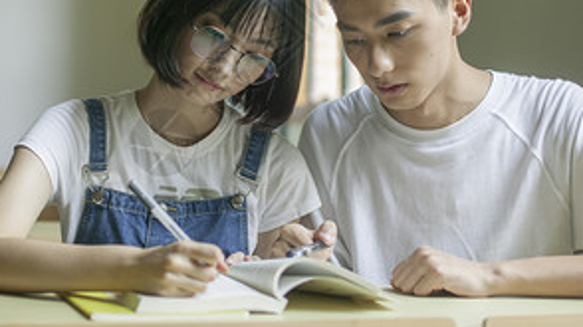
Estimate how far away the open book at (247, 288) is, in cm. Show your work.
Opposite edges: (65, 298), (365, 280)
True size ~ 36.3 cm
Size in pixels = sqrt((365 - 65)**2 + (298 - 280)**2) = 301 px
Focal length ~ 1080 px
Distance = focal length * true size / size in pixels = 1080 * 36.3 / 301 = 130.2 cm
